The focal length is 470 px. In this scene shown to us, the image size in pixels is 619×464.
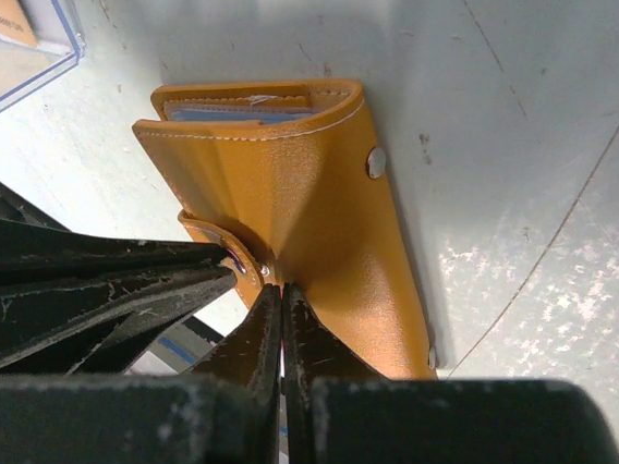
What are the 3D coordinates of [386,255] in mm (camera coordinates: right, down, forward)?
(19, 6, 117)

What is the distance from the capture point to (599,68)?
2.83 inches

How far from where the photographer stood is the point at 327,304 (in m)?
0.134

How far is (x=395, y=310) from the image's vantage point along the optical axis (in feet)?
0.416

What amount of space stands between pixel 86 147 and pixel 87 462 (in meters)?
0.201

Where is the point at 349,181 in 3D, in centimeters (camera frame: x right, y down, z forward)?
(0.8, -1.1, 10.2)

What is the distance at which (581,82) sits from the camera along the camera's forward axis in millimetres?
75

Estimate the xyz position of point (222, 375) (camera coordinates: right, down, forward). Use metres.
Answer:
(-0.014, 0.024, 0.076)

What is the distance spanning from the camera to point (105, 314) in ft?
0.364

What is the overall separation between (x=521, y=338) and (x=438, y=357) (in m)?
0.034

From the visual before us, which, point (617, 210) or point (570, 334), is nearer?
point (617, 210)

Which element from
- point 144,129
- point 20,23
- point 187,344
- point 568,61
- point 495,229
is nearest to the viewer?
point 568,61

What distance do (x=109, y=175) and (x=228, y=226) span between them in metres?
0.102

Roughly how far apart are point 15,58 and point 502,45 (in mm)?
184

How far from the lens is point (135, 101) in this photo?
15.4 centimetres

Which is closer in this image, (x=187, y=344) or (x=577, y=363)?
(x=577, y=363)

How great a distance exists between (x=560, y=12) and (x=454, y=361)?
10.6cm

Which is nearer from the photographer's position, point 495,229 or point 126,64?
point 495,229

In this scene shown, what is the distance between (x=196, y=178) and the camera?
0.130 metres

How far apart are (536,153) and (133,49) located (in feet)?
0.368

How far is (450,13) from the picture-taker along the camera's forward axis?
0.079 metres

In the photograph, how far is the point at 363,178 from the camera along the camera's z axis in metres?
0.103

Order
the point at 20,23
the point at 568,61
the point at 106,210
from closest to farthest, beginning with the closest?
1. the point at 568,61
2. the point at 20,23
3. the point at 106,210
